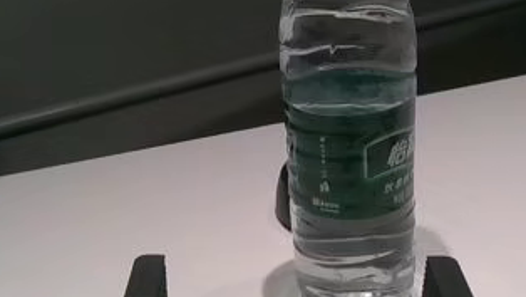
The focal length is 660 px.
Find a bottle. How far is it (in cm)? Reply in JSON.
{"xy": [350, 98], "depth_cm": 28.5}
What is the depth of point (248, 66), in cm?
86.7
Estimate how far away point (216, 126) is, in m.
0.946
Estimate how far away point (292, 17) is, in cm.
28.9
